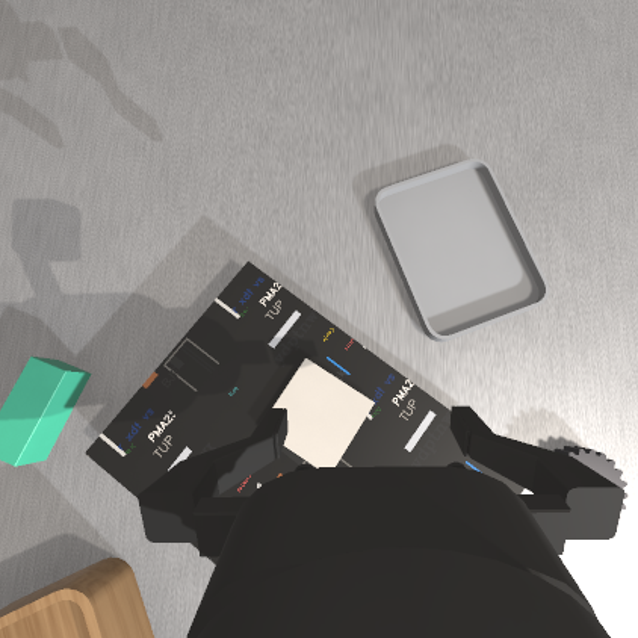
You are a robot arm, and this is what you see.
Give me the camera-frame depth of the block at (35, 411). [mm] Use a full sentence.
Looking through the camera, the block at (35, 411) is about 238 mm away.
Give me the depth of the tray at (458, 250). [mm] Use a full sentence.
Looking through the camera, the tray at (458, 250) is about 268 mm away.
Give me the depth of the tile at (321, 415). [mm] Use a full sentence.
Looking through the camera, the tile at (321, 415) is about 218 mm away.
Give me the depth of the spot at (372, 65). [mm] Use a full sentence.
Looking through the camera, the spot at (372, 65) is about 312 mm away.
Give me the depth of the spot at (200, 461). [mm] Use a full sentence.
Looking through the camera, the spot at (200, 461) is about 104 mm away.
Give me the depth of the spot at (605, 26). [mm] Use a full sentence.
Looking through the camera, the spot at (605, 26) is about 309 mm away.
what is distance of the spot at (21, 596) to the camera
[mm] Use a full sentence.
Measured from the camera, the spot at (21, 596) is 237 mm away.
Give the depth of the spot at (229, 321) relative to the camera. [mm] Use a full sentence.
The spot at (229, 321) is at a depth of 241 mm.
